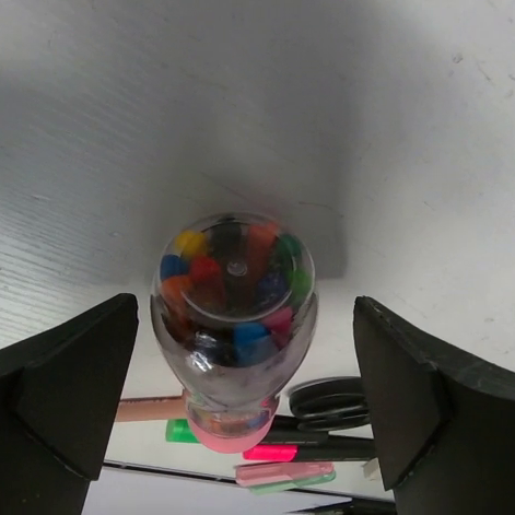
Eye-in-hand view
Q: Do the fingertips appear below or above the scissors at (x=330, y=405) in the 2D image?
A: Above
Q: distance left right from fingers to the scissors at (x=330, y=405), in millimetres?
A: Right by 47 mm
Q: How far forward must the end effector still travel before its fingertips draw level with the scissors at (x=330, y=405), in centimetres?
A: 1.0 cm
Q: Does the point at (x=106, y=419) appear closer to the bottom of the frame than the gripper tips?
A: Yes
